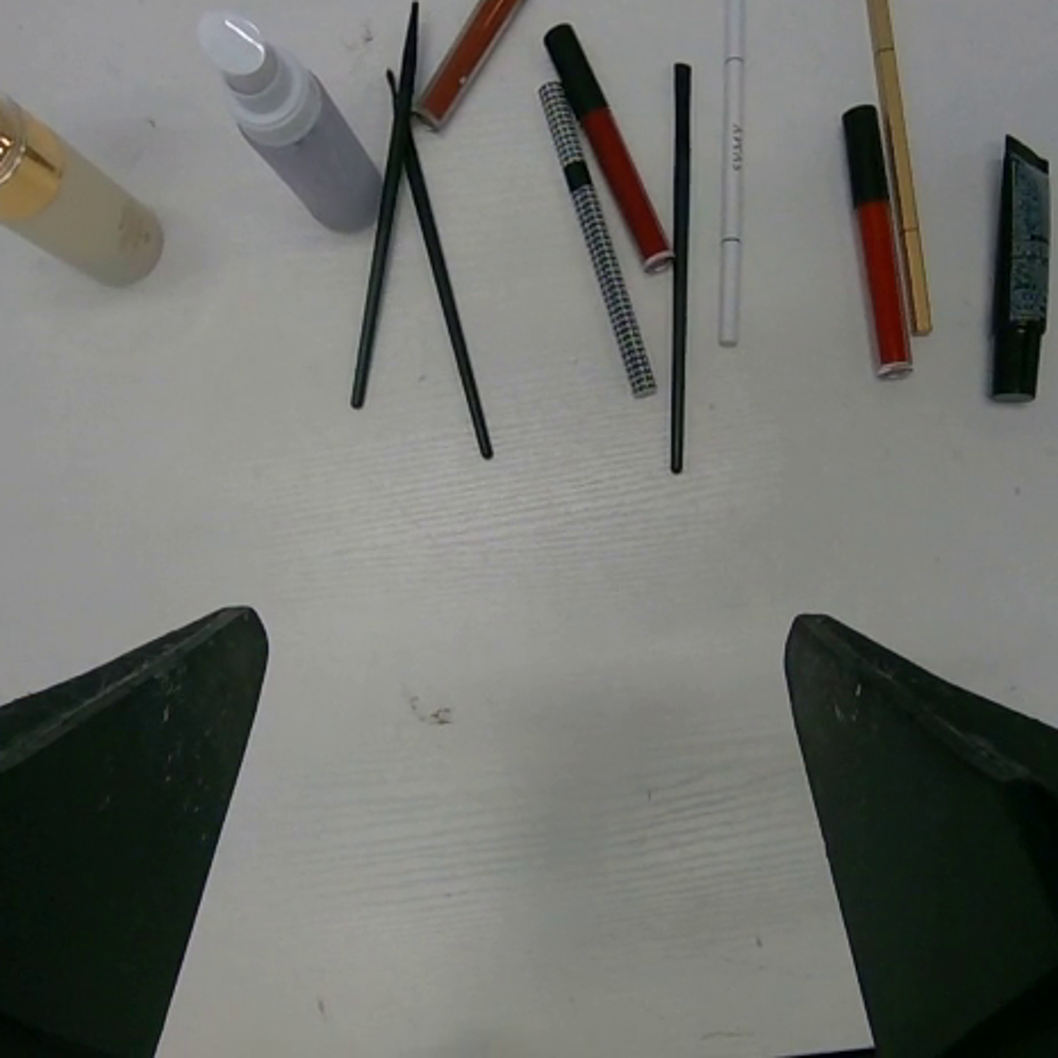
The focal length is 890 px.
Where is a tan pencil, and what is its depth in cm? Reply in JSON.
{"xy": [881, 35], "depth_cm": 34.4}
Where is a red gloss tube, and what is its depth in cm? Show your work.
Location: (863, 124)
Edge pixels: (859, 108), (895, 379)
Apparent size = sqrt((895 - 859)**2 + (379 - 108)**2) = 273 px
Real size ~ 10.4 cm
Depth = focal length * real size / apparent size = 890 * 10.4 / 273 = 33.9 cm
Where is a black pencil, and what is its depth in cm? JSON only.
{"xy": [412, 35], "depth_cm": 34.7}
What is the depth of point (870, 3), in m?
0.346
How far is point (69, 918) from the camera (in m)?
0.091
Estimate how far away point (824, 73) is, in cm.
34.7
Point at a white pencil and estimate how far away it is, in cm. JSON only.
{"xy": [731, 244], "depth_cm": 34.1}
